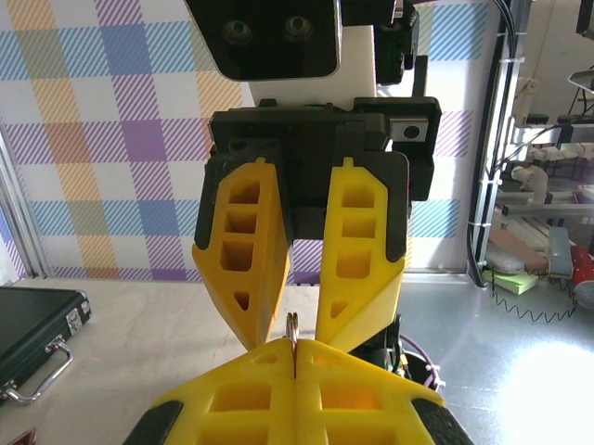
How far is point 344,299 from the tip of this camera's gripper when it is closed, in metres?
0.02

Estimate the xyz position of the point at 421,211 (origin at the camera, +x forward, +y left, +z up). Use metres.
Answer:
(0.758, -0.271, 0.025)

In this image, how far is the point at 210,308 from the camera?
0.70 metres

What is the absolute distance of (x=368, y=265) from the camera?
0.12m

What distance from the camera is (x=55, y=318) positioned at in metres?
0.59

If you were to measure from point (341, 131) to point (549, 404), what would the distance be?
0.54 metres

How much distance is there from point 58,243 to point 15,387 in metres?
0.46

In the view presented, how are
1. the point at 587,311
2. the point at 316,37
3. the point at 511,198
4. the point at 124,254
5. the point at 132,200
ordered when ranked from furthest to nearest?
the point at 511,198 → the point at 124,254 → the point at 132,200 → the point at 587,311 → the point at 316,37

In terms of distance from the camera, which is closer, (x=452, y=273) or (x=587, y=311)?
(x=587, y=311)

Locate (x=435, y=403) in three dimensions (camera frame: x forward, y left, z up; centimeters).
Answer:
(6.3, -2.5, -3.1)

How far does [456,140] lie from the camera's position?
69.5cm

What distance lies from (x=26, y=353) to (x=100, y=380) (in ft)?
0.37

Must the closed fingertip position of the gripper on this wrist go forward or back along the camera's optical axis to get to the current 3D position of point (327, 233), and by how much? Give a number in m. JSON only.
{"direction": "forward", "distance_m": 0.025}

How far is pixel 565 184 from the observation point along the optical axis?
1.16 metres

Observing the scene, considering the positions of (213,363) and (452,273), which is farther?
(452,273)

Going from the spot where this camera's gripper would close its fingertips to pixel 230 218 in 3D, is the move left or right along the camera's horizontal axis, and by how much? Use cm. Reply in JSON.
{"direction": "left", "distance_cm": 2.2}

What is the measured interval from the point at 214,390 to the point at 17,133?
957mm

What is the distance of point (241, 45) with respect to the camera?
0.11 metres

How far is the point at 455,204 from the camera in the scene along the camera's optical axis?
745 millimetres

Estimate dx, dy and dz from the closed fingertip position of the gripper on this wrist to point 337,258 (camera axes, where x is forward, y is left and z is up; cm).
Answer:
(2.1, -1.3, 2.4)

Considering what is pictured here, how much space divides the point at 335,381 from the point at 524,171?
4.103ft

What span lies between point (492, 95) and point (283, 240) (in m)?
0.64

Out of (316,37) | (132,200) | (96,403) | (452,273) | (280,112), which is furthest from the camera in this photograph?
(132,200)

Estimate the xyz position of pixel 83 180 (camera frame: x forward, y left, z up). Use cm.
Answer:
(82.0, 47.1, 9.9)

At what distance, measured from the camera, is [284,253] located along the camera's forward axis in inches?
5.93

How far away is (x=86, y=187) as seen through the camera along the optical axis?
827mm

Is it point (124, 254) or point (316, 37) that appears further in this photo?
point (124, 254)
